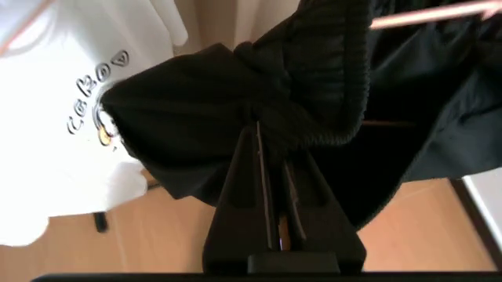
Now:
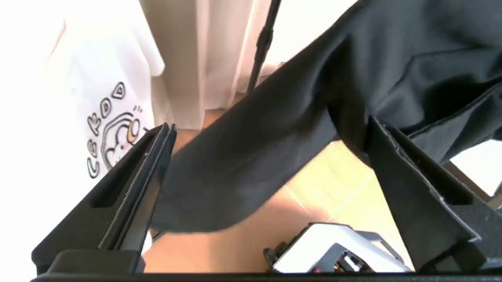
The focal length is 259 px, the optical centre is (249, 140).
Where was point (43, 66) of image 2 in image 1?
[18, 32]
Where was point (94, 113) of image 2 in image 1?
[88, 76]
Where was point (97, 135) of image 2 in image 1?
[89, 96]
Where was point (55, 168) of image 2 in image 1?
[24, 122]
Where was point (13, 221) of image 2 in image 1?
out of view
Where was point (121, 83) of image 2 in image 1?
[125, 52]
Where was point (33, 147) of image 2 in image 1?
out of view
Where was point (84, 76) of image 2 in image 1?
[75, 43]
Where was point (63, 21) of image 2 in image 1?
out of view
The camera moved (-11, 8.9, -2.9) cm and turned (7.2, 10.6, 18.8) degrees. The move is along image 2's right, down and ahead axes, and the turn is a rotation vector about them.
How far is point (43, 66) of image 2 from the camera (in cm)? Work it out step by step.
Match in image 1: (18, 32)
Lens distortion: small
Without the rotation = (18, 32) rotated by (-7.2, -10.6, -18.8) degrees = (-101, 151)
Disparity in x = -101 - 43 = -144 px
Pixels from centre = -101 - 249 = -350 px
Depth = (focal length × move right - pixels from centre × move ahead) / disparity = (259 × (-11) - (-350) × (-2.9)) / (-144) = (-2849 - 1015) / (-144) = -3864 / (-144) = 26.8 cm
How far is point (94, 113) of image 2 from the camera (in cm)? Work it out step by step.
Match in image 1: (88, 76)
Lens distortion: small
Without the rotation = (88, 76) rotated by (-7.2, -10.6, -18.8) degrees = (6, 173)
Disparity in x = 6 - 94 = -88 px
Pixels from centre = 6 - 249 = -243 px
Depth = (focal length × move right - pixels from centre × move ahead) / disparity = (259 × (-11) - (-243) × (-2.9)) / (-88) = (-2849 - 704.7) / (-88) = -3553.7 / (-88) = 40.4 cm
